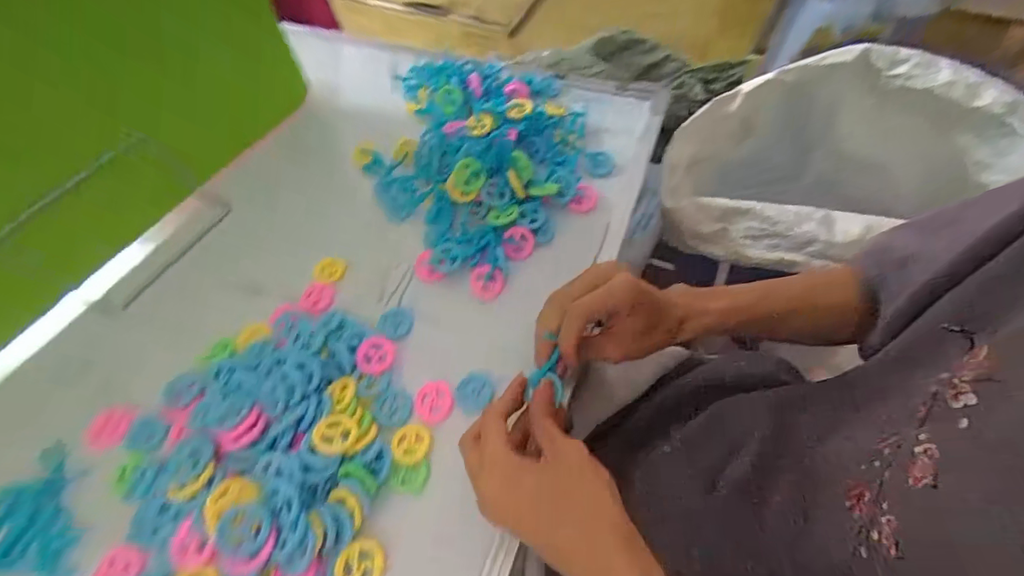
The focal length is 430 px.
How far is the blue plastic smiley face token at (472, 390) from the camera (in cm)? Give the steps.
Opposite edges: (474, 371), (474, 414)
True size ≈ 3.4 cm
Apparent size = 414 − 371 = 43 px
Depth = focal length × true size ÷ apparent size = 430 × 3.4 ÷ 43 = 34.0 cm
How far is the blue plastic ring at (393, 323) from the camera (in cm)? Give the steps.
Opposite edges: (376, 324), (414, 324)
True size ≈ 3.3 cm
Apparent size = 414 − 376 = 38 px
Depth = focal length × true size ÷ apparent size = 430 × 3.3 ÷ 38 = 37.3 cm
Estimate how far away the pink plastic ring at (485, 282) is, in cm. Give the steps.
Opposite edges: (486, 263), (486, 301)
True size ≈ 3.4 cm
Apparent size = 301 − 263 = 38 px
Depth = focal length × true size ÷ apparent size = 430 × 3.4 ÷ 38 = 38.5 cm
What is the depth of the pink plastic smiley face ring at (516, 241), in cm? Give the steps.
Opposite edges: (518, 225), (518, 260)
True size ≈ 3.3 cm
Apparent size = 260 − 225 = 35 px
Depth = focal length × true size ÷ apparent size = 430 × 3.3 ÷ 35 = 40.5 cm
